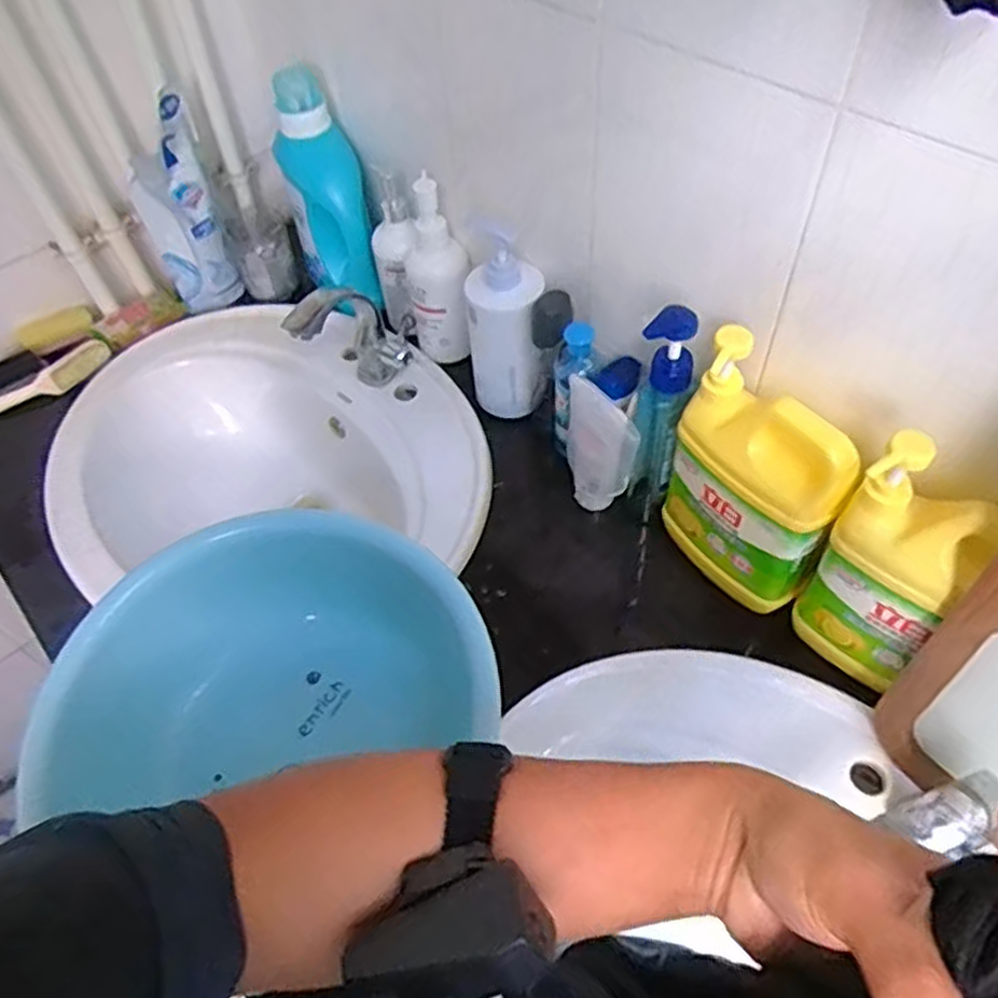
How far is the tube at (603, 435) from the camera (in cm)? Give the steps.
Opposite edges: (589, 380), (589, 511)
Actual size ≈ 13.0 cm
Size in the image = 511 − 380 = 131 px
Focal length ≈ 760 px
Depth = focal length × actual size / size in the image = 760 × 13.0 / 131 = 75.4 cm
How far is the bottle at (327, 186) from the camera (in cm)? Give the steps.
Opposite edges: (302, 63), (378, 309)
Actual size ≈ 31.2 cm
Size in the image = √((378 − 302)² + (309 − 63)²) = 257 px
Depth = focal length × actual size / size in the image = 760 × 31.2 / 257 = 92.3 cm
